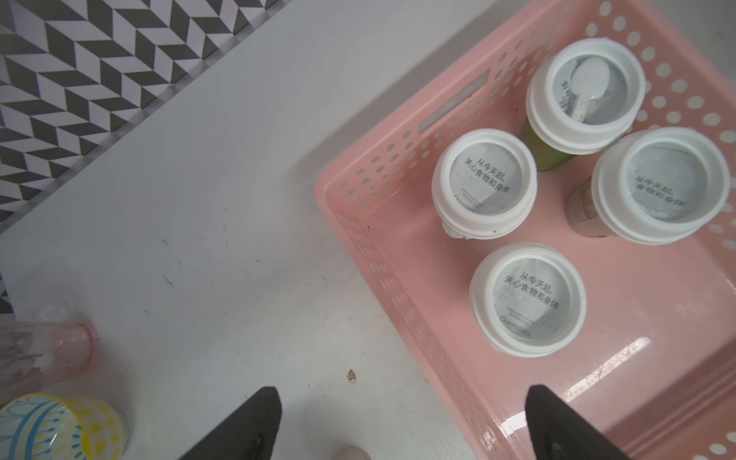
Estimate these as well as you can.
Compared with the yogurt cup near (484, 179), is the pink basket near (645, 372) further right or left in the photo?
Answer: Right
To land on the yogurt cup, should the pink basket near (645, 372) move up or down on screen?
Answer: Up
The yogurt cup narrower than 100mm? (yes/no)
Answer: Yes
